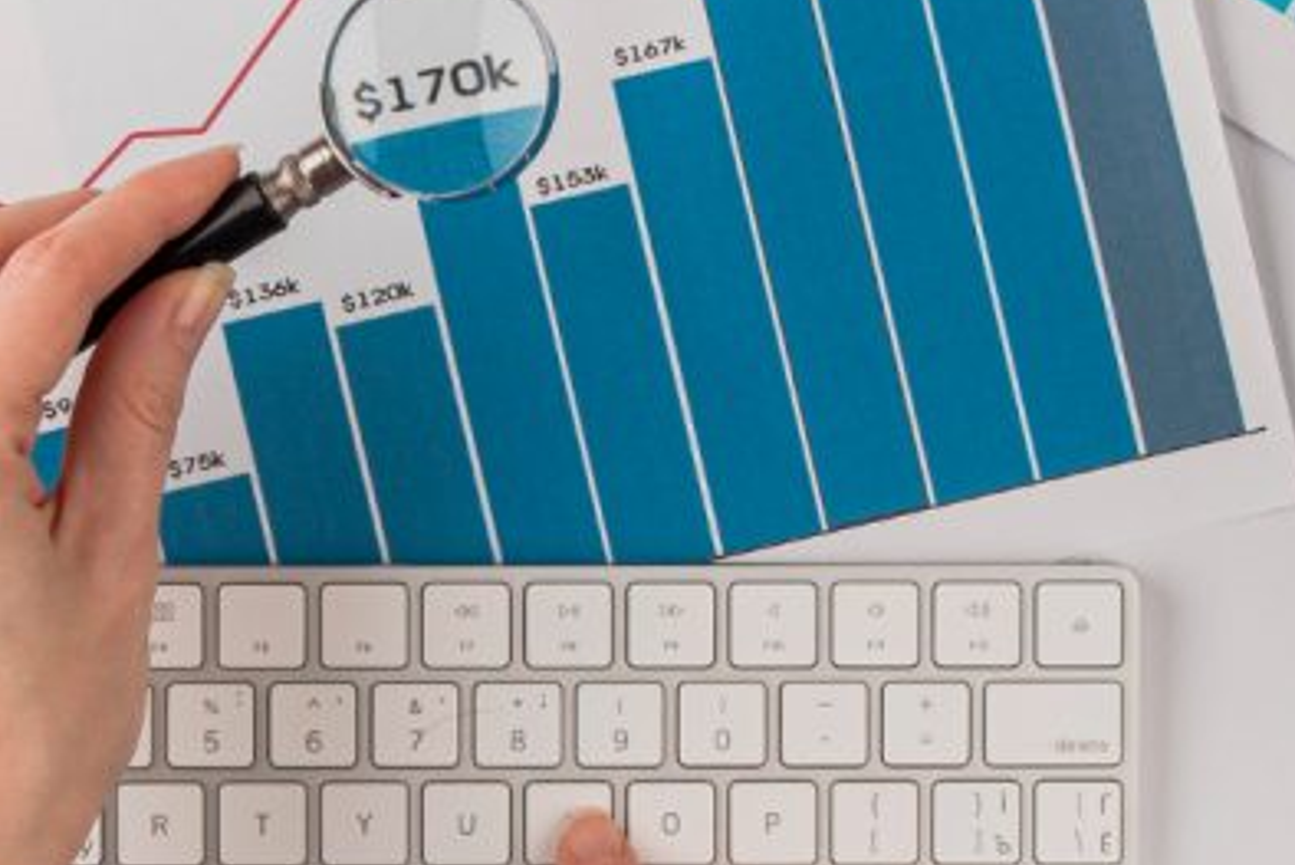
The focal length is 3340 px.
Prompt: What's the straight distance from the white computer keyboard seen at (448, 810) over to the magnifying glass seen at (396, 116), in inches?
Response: 5.3 inches

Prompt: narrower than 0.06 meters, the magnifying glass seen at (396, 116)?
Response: yes

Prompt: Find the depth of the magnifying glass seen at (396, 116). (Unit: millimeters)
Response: 588 millimeters

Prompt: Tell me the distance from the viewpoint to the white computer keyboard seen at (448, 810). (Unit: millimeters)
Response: 632 millimeters

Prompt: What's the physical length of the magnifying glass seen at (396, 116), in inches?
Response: 3.9 inches

